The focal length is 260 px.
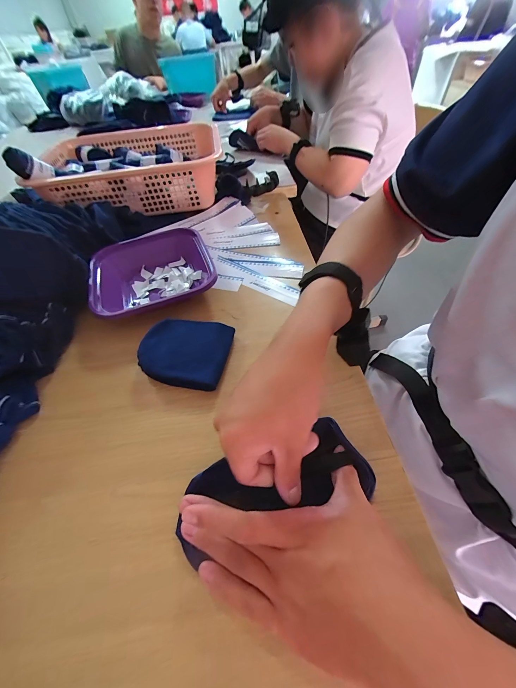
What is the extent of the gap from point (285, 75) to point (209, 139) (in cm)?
86.2

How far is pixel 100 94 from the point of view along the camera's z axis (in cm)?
98.6

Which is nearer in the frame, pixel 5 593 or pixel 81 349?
pixel 5 593

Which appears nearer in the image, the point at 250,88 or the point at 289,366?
the point at 289,366

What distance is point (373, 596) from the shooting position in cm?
15.2

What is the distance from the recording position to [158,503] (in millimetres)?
239

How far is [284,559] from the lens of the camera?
182mm

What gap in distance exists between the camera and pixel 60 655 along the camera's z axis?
182 mm

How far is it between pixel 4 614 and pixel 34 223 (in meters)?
0.493

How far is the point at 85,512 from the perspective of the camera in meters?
0.236

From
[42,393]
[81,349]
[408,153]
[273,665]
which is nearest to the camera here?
[273,665]

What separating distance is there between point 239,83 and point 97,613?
157.7cm

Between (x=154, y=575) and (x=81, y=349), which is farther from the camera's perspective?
(x=81, y=349)

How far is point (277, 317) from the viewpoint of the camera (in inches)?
14.79

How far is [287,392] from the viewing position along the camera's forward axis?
19.7 cm

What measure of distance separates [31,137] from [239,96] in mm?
880

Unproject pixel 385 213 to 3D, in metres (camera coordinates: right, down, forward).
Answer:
(0.150, -0.154, 0.304)

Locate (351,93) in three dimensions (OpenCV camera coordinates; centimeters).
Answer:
(20.6, -55.0, 56.9)

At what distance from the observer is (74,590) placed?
0.202 metres

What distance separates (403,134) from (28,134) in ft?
4.595

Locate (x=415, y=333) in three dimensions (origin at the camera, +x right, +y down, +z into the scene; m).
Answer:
(0.291, -0.019, 0.479)

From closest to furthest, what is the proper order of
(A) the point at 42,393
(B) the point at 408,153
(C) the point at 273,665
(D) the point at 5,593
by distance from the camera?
(C) the point at 273,665, (D) the point at 5,593, (B) the point at 408,153, (A) the point at 42,393

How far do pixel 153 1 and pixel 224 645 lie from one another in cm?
207.7
